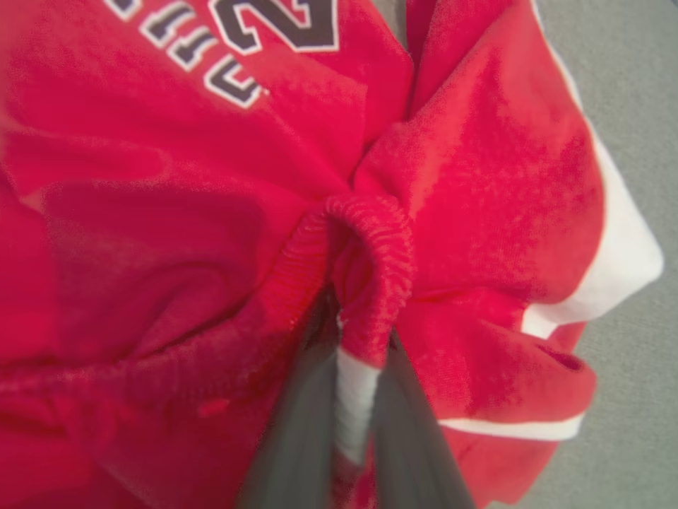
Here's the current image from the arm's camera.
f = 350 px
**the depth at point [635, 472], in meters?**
Approx. 0.163 meters

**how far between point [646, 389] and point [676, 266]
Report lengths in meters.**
Approx. 0.073 meters

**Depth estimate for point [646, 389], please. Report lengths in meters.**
Approx. 0.165 meters

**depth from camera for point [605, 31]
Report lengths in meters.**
Approx. 0.178 meters

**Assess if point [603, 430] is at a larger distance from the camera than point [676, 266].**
No

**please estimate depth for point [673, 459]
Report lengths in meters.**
Approx. 0.176 meters

